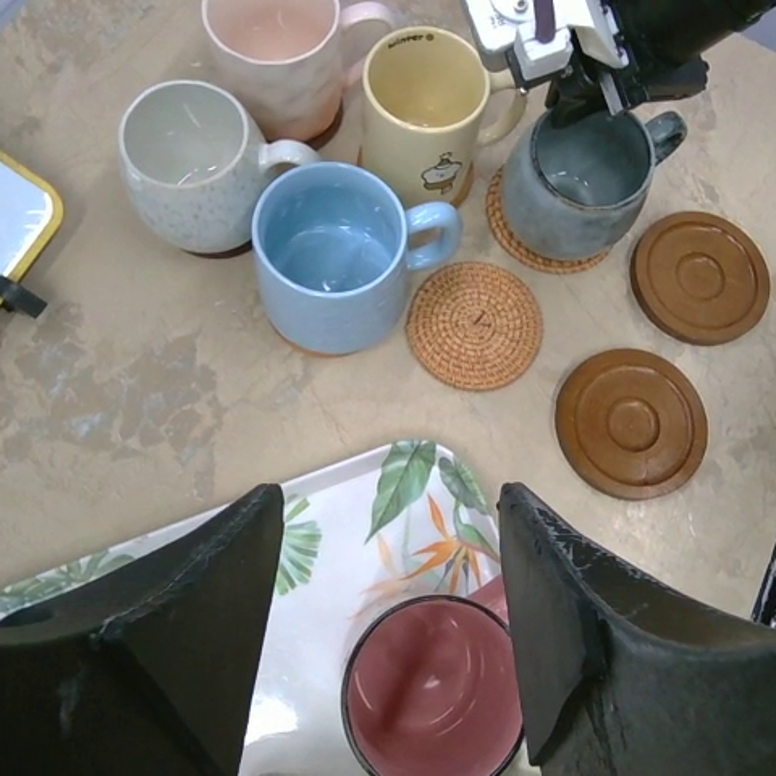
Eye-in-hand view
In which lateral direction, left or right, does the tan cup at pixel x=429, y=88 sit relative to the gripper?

right

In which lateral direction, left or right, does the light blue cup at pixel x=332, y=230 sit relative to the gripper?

left

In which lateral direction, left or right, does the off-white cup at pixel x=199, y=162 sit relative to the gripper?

left

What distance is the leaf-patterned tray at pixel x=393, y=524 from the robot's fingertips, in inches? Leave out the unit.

10.8

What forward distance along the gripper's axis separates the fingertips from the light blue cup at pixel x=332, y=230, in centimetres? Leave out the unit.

31.2

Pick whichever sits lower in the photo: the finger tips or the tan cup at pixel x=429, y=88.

The finger tips

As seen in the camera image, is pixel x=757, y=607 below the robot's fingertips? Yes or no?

Yes

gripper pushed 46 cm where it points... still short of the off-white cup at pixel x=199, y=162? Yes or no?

No

